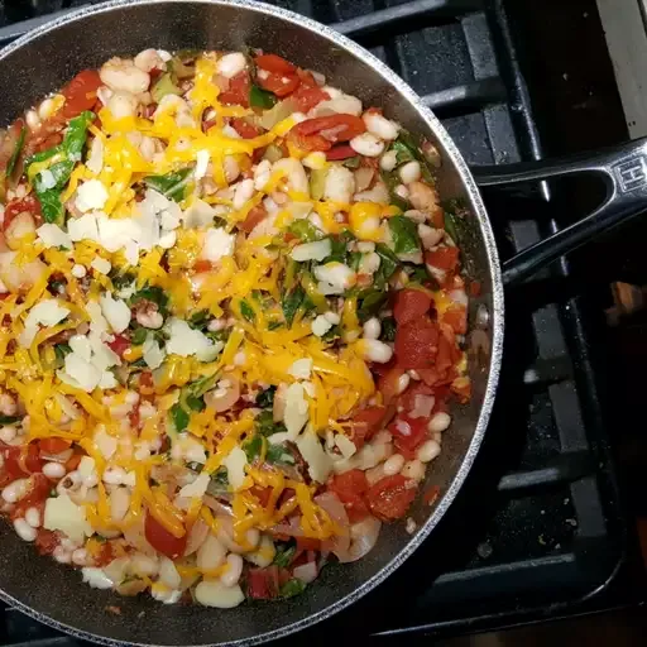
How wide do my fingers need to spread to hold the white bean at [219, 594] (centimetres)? 1.2cm
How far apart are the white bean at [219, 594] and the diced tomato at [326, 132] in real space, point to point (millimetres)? 219mm
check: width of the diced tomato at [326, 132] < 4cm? yes
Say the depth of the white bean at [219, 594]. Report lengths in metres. 0.617m
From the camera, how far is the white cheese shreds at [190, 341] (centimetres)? 59.5cm
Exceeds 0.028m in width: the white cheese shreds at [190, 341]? no
